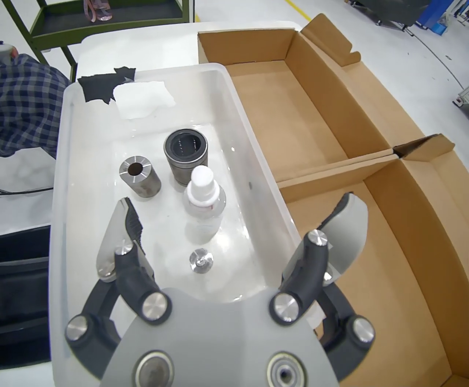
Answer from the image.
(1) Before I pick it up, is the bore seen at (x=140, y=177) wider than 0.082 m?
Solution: no
